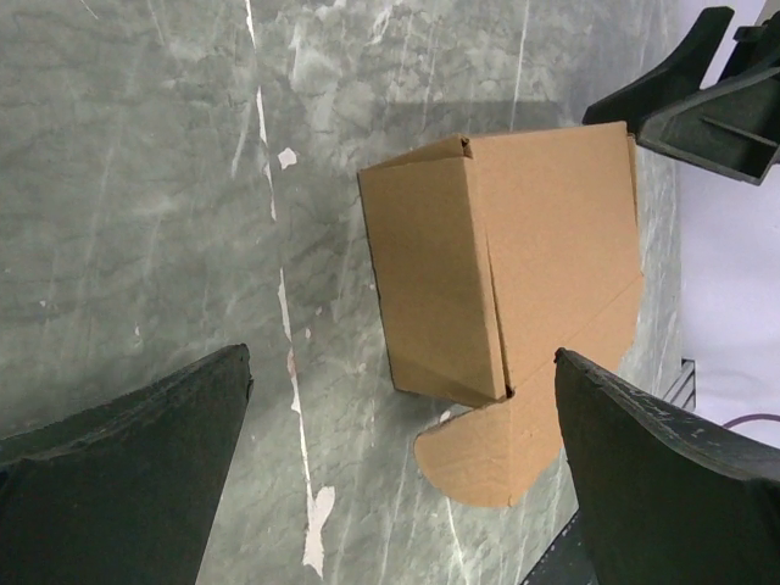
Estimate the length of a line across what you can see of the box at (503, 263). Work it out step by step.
Actual size ~ 13.9 cm
Opposite edges: (494, 135), (521, 495)
Size in pixels = sqrt((521 - 494)**2 + (495 - 135)**2) = 361 px
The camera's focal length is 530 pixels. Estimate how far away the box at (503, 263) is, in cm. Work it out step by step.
Distance from the camera = focal length * actual size / size in pixels = 530 * 13.9 / 361 = 20.4 cm
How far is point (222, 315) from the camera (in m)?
0.160
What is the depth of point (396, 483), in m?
0.228
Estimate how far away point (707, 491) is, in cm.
6.9
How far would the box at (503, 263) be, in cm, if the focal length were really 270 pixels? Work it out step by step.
Distance from the camera = focal length * actual size / size in pixels = 270 * 13.9 / 361 = 10.4 cm
